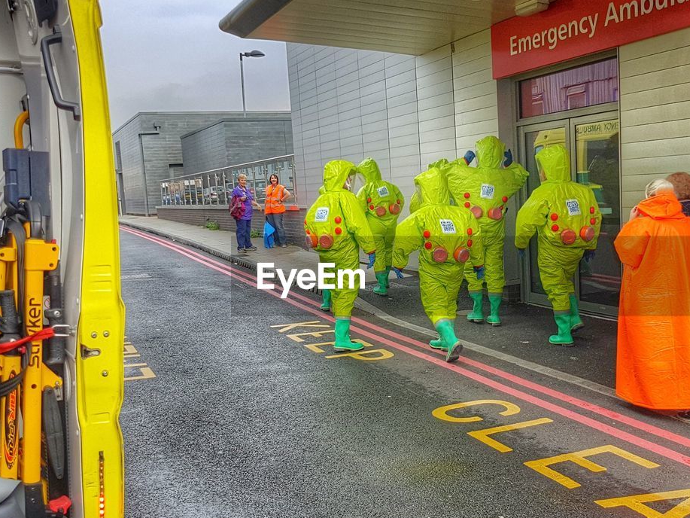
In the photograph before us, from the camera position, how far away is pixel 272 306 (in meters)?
10.6

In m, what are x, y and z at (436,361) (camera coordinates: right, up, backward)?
(0.94, -1.06, -7.02)

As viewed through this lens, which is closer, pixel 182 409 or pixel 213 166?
pixel 182 409

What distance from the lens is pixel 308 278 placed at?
499 inches

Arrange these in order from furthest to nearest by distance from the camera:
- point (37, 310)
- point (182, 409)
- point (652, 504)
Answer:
1. point (182, 409)
2. point (652, 504)
3. point (37, 310)

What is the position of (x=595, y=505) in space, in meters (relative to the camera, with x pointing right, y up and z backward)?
(1.41, -1.38, -3.76)

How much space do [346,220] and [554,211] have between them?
212 cm

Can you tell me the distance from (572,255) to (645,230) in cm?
217

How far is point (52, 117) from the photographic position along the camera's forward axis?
2.81 metres

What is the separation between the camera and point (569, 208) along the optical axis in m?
6.90

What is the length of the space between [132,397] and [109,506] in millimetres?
3698

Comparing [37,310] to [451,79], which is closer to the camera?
[37,310]

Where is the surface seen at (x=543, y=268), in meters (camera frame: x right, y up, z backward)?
(2.12, -0.10, -7.22)

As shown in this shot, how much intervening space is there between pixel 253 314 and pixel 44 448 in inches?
278

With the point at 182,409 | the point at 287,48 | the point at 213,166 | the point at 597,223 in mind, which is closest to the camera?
the point at 182,409

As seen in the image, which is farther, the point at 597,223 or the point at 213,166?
the point at 213,166

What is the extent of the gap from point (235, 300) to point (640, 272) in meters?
7.29

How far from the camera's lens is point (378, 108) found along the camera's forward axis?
13222 mm

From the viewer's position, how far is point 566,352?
277 inches

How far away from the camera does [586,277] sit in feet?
28.4

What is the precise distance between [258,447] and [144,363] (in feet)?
9.64

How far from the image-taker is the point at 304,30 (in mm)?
10120

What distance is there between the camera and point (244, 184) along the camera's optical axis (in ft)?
55.7
